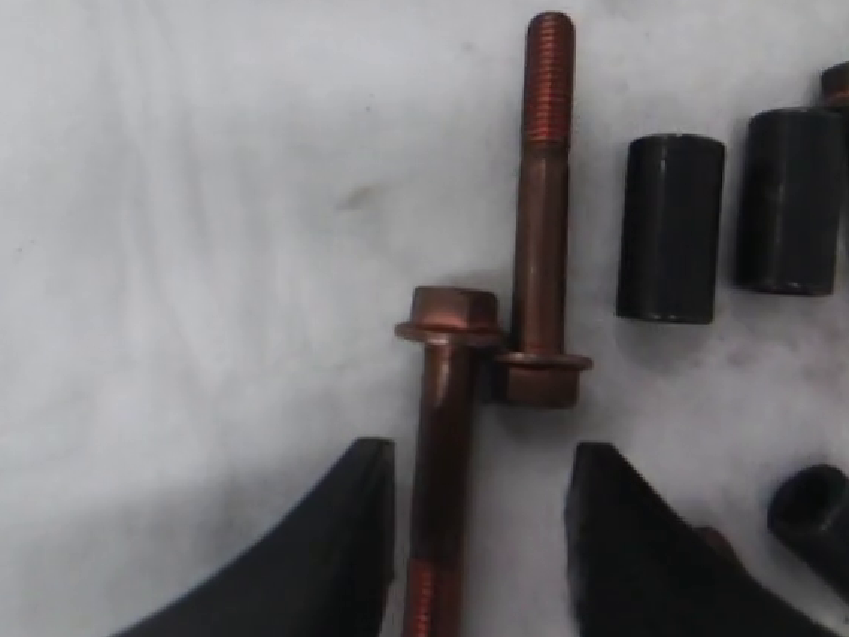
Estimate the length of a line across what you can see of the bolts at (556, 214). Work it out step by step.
True size ≈ 7.3 cm
Edge pixels: (540, 407), (573, 26)
Size in the image = √((573 − 540)² + (407 − 26)²) = 382 px
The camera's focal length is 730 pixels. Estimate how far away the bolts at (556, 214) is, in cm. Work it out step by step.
Distance = focal length × true size / size in the image = 730 × 7.3 / 382 = 14.0 cm
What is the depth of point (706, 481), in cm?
14.9
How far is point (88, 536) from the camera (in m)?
0.131
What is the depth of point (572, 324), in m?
0.147
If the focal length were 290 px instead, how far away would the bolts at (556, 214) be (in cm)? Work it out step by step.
Distance = focal length × true size / size in the image = 290 × 7.3 / 382 = 5.5 cm
